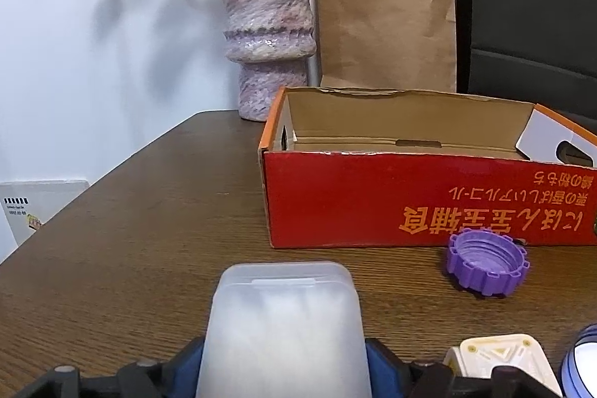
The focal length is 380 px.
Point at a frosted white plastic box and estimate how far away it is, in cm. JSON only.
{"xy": [285, 366], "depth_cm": 12.0}
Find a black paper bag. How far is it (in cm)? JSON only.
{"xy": [538, 5], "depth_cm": 34.2}
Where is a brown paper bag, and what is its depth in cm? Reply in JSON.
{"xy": [386, 7], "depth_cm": 44.4}
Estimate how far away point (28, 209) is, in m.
0.92
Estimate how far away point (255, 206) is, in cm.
31.6
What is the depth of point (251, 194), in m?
0.33
